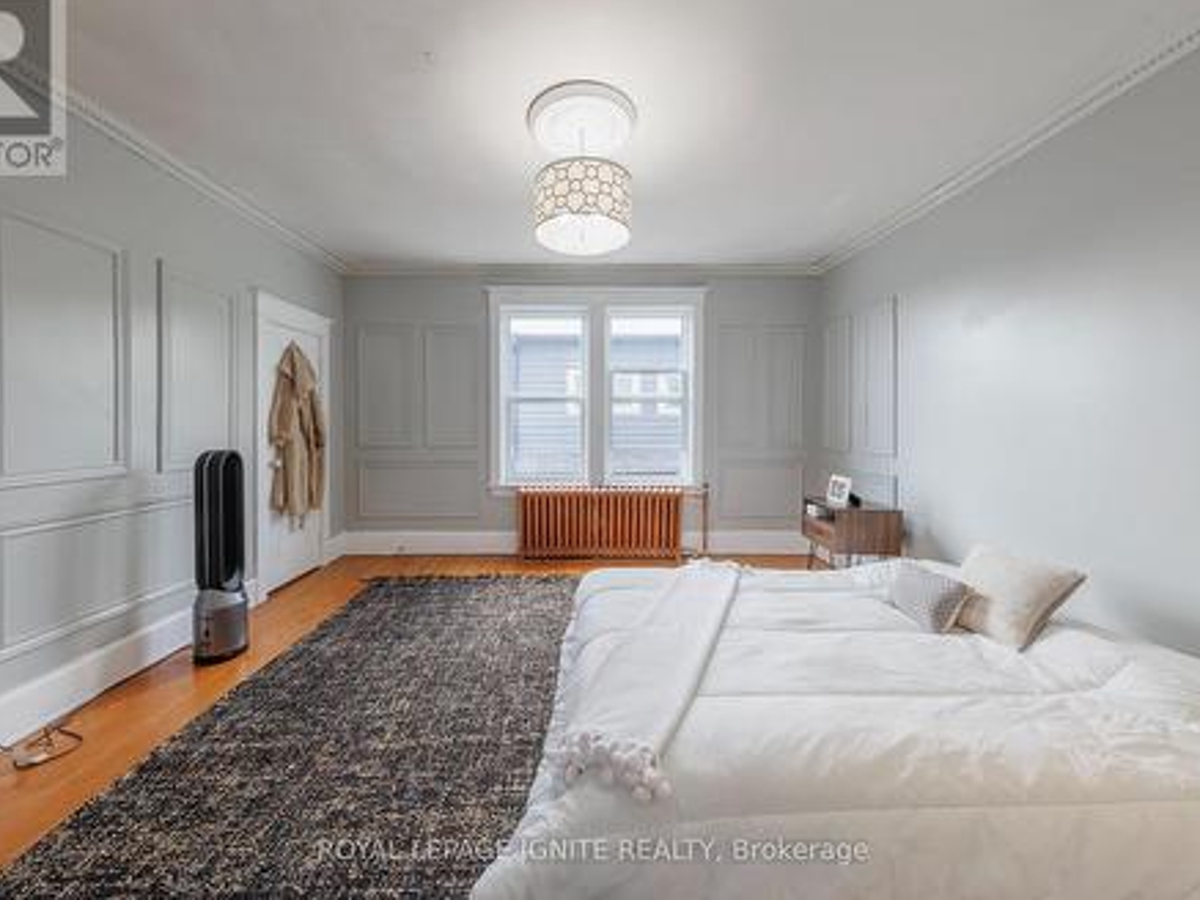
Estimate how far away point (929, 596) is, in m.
2.075
